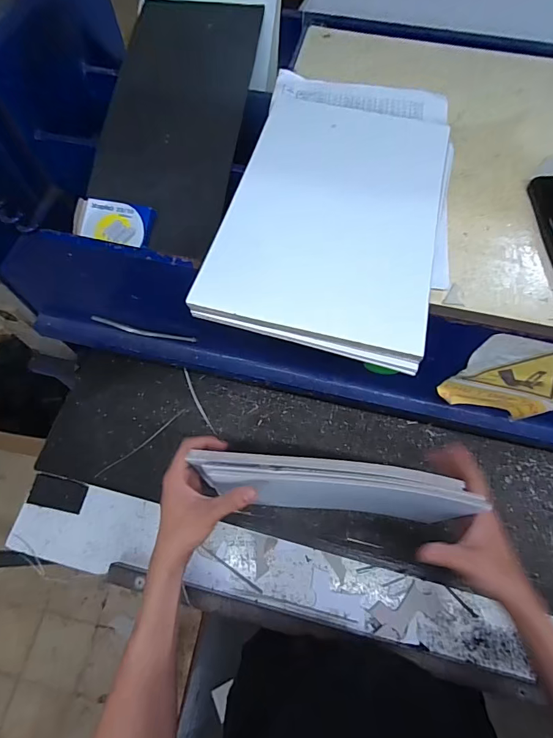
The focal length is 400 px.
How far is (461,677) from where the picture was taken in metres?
0.527

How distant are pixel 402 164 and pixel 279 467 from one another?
1.140 ft

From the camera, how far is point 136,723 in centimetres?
36.4

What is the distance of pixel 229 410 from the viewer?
2.195 ft

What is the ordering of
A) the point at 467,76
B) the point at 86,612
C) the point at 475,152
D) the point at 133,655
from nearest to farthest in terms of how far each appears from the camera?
the point at 133,655 < the point at 475,152 < the point at 467,76 < the point at 86,612

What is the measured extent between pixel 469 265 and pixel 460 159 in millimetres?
146

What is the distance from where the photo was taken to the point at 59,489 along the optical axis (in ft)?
2.093

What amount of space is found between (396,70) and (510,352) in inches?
15.77

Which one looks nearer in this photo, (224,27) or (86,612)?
(224,27)

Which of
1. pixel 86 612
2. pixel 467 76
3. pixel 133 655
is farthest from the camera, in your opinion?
pixel 86 612

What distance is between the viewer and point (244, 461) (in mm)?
441

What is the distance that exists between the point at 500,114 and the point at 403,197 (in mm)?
195

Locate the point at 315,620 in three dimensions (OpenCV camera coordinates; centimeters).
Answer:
(5.5, 35.4, 56.8)

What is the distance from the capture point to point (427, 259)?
0.369 metres

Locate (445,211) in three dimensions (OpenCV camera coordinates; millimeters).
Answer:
(176, -164, 420)

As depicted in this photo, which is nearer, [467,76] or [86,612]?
[467,76]

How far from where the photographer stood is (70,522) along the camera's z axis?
24.66 inches

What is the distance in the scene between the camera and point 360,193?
16.34 inches

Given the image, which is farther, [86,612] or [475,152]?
[86,612]

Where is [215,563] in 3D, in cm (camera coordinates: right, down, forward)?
(-9.0, 28.8, 59.8)

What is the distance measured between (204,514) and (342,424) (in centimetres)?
29.3

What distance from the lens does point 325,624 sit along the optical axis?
1.856 feet

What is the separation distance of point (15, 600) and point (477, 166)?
6.002ft
